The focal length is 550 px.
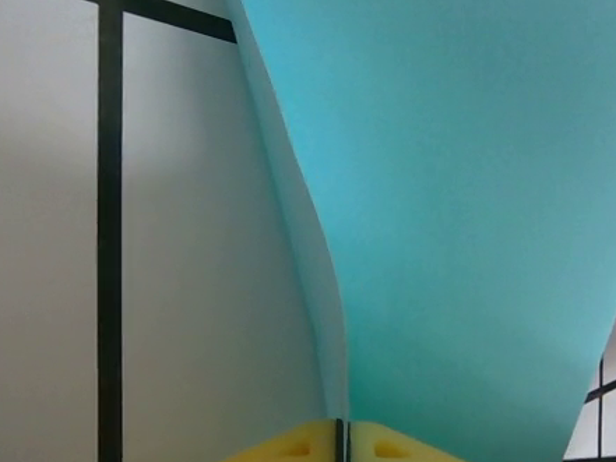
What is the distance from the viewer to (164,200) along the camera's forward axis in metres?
0.095

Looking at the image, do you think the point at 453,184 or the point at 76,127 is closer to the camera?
the point at 76,127

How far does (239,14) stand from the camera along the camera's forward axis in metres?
0.101

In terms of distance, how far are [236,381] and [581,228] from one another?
74 mm

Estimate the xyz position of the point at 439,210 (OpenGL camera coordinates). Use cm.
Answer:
(2.6, 0.4, -10.9)

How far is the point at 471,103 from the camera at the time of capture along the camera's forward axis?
10.6 centimetres

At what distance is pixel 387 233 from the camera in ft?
0.361

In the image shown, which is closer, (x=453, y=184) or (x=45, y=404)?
(x=45, y=404)

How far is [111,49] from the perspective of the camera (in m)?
0.089

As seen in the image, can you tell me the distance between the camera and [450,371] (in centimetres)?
11.3

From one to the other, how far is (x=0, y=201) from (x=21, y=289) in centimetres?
1.3

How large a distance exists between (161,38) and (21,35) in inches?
0.85

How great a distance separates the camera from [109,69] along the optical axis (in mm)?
89

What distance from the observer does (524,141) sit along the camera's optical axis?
0.107m

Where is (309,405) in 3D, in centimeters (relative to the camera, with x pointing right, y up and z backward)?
(0.0, -3.7, -11.5)

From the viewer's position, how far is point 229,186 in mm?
103

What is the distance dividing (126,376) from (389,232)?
5.5 cm

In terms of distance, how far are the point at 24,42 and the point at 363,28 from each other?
57 millimetres

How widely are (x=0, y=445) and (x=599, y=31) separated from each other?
124 mm

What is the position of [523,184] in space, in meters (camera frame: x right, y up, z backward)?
(0.043, 0.009, -0.108)
